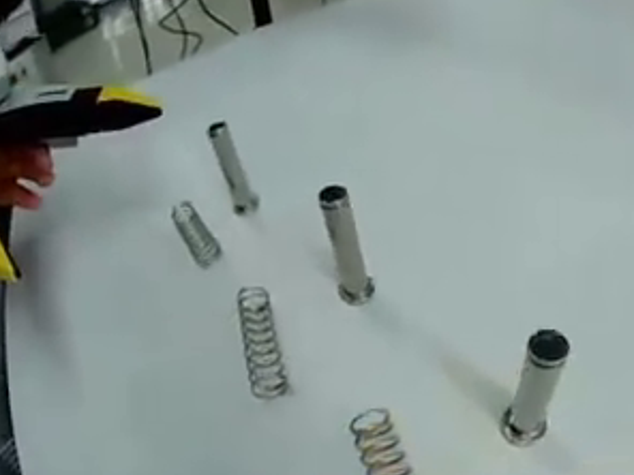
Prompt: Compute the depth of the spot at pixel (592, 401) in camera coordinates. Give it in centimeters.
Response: 14.1 centimeters

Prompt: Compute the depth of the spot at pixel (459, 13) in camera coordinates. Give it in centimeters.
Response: 53.2 centimeters

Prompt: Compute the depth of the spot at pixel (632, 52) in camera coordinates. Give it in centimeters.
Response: 39.3 centimeters

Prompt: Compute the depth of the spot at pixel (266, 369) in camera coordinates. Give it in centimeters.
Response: 19.0 centimeters

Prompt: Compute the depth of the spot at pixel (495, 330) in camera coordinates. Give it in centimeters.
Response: 17.7 centimeters

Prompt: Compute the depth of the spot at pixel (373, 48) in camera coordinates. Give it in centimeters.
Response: 46.1 centimeters

